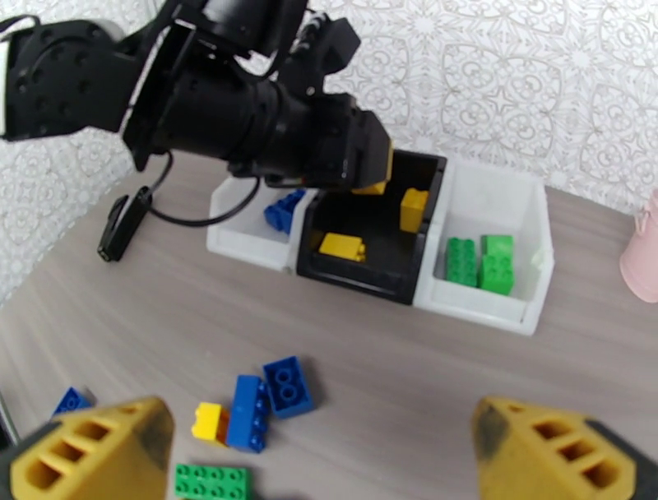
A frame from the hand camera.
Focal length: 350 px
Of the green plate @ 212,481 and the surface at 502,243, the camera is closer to the green plate @ 212,481.
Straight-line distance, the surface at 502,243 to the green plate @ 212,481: 363 millimetres.
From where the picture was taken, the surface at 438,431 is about 242 millimetres away.
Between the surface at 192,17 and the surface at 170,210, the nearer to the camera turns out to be the surface at 192,17.
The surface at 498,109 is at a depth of 442 millimetres.
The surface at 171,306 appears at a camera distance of 371 millimetres.
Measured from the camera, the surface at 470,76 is 429 millimetres away.
